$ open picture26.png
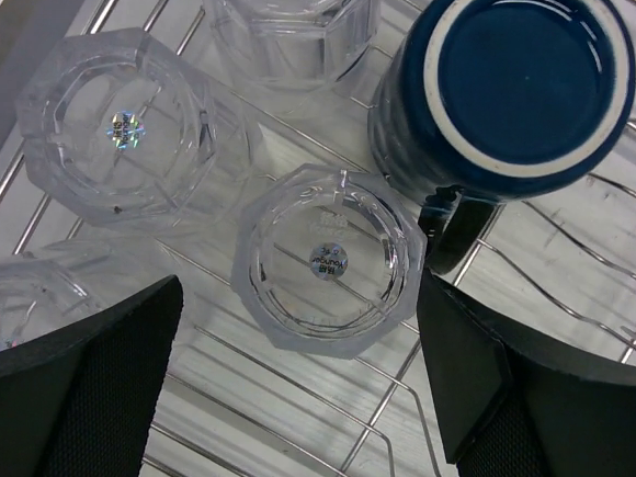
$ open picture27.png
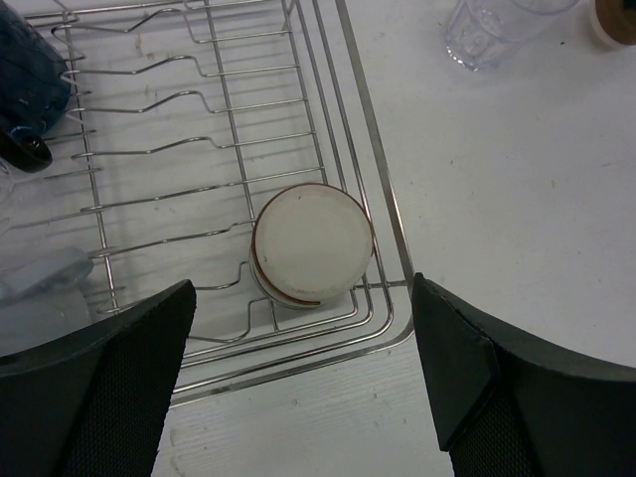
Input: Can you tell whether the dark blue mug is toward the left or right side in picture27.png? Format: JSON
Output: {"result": "left"}
